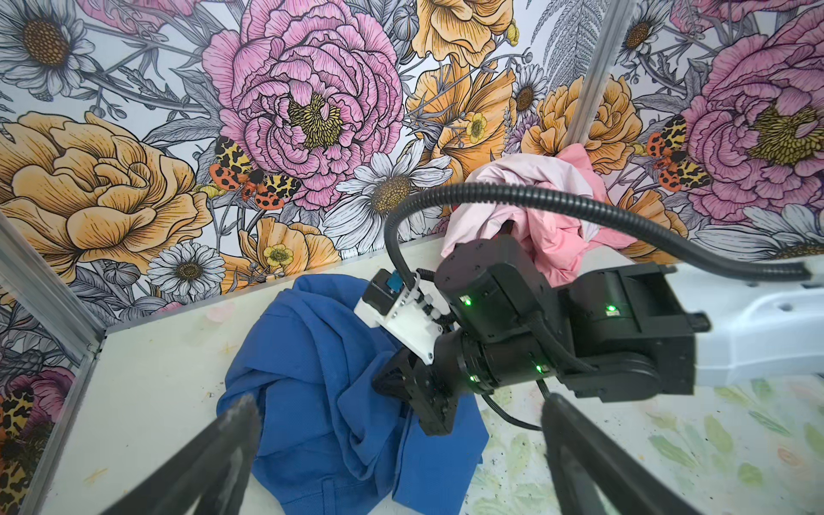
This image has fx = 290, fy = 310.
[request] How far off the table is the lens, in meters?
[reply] 0.44m.
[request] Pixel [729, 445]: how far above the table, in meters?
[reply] 0.00m.
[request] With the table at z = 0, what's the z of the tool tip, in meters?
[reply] 0.35m.
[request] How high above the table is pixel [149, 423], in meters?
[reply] 0.00m.
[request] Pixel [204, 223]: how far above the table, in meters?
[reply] 0.15m.
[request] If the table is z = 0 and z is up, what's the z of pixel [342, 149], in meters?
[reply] 0.24m.
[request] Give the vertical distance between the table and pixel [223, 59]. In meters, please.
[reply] 0.39m.
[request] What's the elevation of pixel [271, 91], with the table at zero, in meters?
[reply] 0.35m.
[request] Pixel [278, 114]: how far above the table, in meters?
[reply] 0.31m.
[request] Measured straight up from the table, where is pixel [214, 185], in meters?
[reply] 0.21m.
